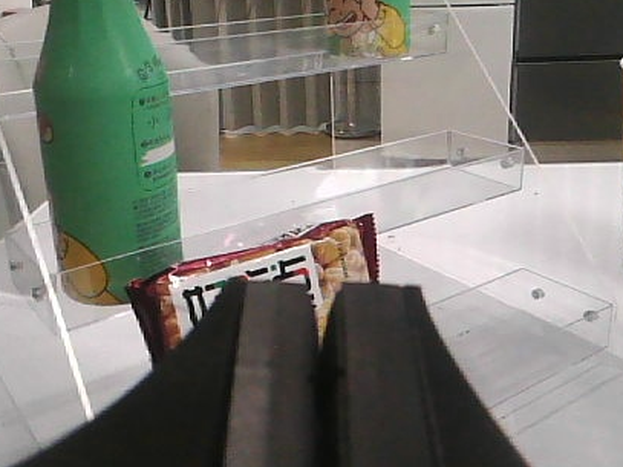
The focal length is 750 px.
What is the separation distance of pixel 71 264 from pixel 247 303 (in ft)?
1.002

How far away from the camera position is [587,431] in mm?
447

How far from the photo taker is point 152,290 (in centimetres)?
35.7

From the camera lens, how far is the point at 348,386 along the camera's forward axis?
3.34 inches

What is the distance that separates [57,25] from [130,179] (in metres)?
0.081

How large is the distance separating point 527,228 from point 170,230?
0.446 metres

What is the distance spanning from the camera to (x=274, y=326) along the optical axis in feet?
0.328

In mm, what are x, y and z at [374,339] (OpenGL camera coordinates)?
(8, -13, -95)

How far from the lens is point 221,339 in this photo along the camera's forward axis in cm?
9.5

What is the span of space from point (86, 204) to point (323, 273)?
126 millimetres

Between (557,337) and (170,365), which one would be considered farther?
(557,337)

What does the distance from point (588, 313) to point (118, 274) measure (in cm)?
35.8

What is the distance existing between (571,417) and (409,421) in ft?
1.362

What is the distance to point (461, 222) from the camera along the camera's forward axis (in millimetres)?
761

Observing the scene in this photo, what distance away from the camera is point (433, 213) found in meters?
0.502

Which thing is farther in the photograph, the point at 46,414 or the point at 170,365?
the point at 46,414

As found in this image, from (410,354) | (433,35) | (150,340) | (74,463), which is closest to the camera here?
(74,463)

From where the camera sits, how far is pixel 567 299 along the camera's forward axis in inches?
23.52

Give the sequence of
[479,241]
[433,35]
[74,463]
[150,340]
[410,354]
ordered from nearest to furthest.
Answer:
1. [74,463]
2. [410,354]
3. [150,340]
4. [433,35]
5. [479,241]

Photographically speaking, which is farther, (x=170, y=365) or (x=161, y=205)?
(x=161, y=205)

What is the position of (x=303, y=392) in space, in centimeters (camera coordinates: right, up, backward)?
(-0.1, -1.8, -8.8)

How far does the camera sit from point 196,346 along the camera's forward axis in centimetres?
9.3

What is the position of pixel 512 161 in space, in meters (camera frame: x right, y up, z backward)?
(0.148, 0.053, -0.549)
